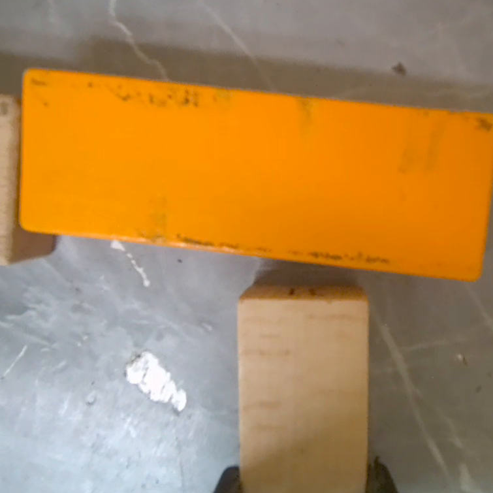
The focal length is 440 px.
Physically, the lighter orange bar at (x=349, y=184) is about 8.6 centimeters in length.
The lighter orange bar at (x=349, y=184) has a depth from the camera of 8.0 centimeters.
